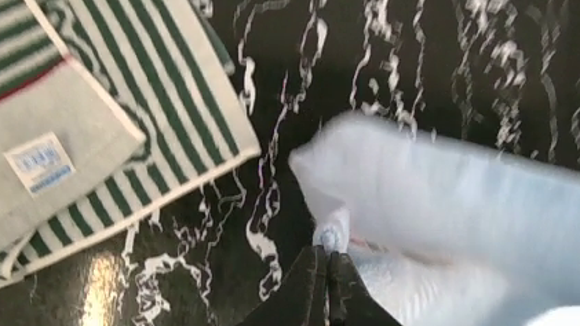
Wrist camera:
For horizontal centring in the image, the white label has to move to the right.
the way the ribbed green-striped towel seen at (8, 131) has to move sideways to be horizontally centred in the shot: right.
